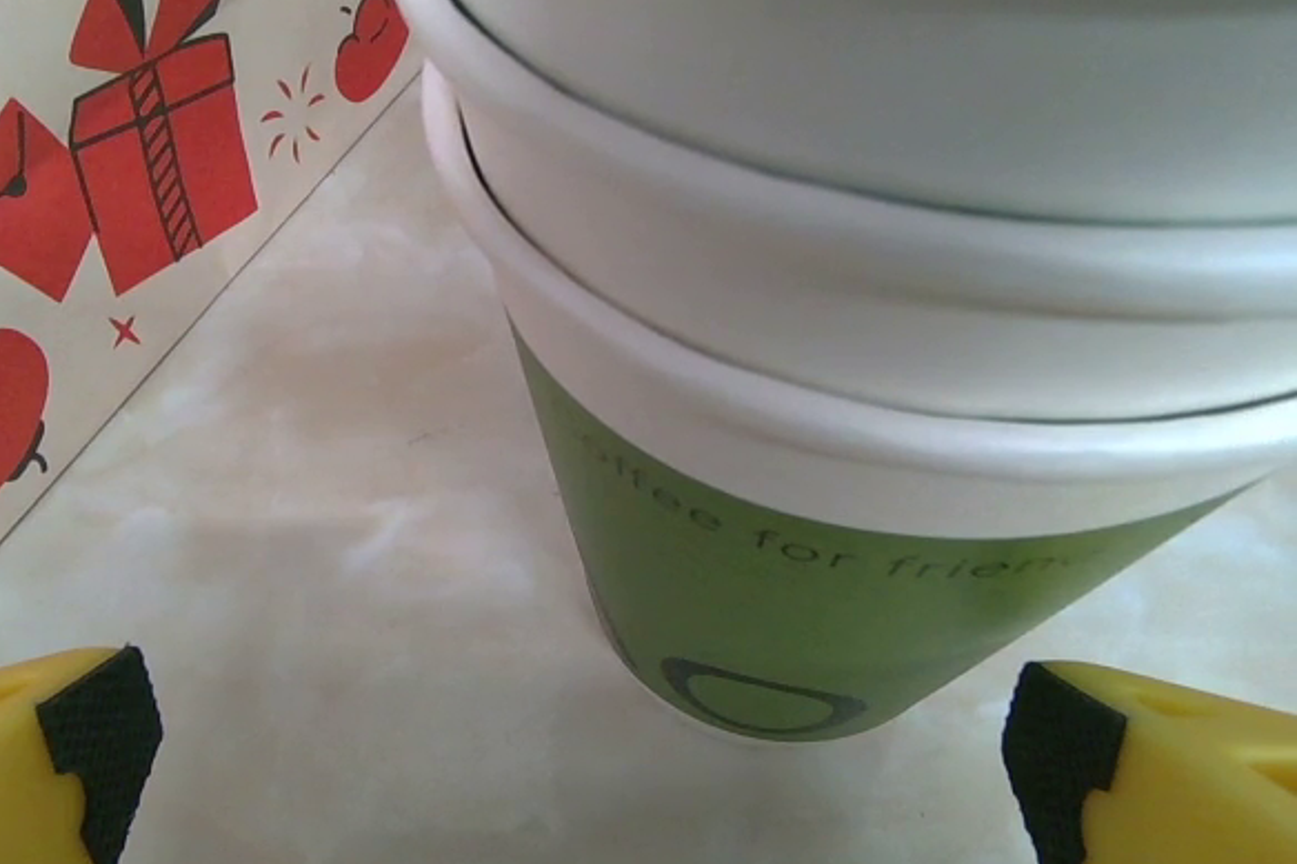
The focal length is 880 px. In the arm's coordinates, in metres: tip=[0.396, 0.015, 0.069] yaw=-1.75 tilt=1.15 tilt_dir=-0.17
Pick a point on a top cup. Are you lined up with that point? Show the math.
Top cup: pixel (1033, 29)
Going straight down, the gripper lands at: (578, 828)
Error right in the picture ≈ 0.021 m
Error up in the picture ≈ 0.005 m
Picture right, in the arm's axes = (cos(yaw), sin(yaw)) = (cos(-1.75), sin(-1.75)) = (-0.178, -0.984)
Picture up, in the arm's axes = (-sin(yaw), cos(yaw)) = (0.984, -0.178)
Move = error right * picture right + error up * picture up = 0.021 * (-0.178, -0.984) + 0.005 * (0.984, -0.178) = (0.001, -0.022) m
Goal = tip + move = (0.396, 0.015) + (0.001, -0.022) = (0.397, -0.007) m
Length of the move = sqrt(0.001^2 + (-0.022)^2) = 0.022 m
Lined up (within 0.02 m)? 0.022 >= 0.02, so no
